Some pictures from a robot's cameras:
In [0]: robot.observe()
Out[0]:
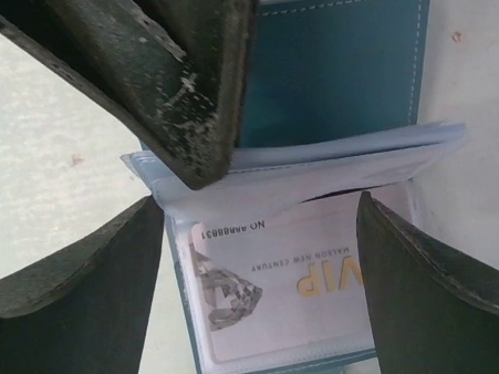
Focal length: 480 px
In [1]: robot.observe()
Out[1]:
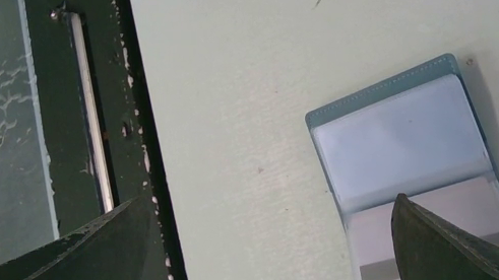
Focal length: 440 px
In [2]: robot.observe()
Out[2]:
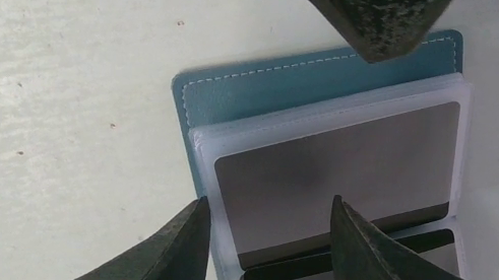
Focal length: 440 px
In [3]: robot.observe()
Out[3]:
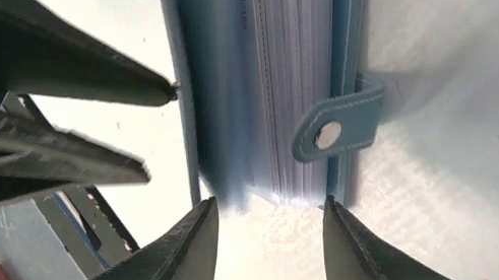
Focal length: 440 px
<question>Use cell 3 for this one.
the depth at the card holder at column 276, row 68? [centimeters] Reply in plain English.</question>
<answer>Its depth is about 14.8 centimetres.</answer>
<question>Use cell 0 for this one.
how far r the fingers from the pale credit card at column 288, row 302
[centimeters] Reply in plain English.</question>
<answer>I estimate 5.9 centimetres.</answer>
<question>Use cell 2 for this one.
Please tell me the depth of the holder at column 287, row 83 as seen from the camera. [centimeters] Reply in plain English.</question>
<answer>Its depth is about 15.7 centimetres.</answer>
